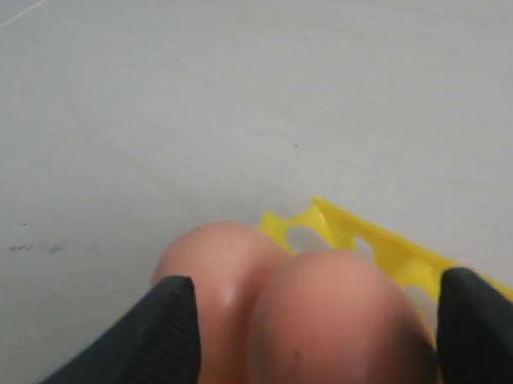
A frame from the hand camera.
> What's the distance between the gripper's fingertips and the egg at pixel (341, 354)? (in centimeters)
1.5cm, roughly.
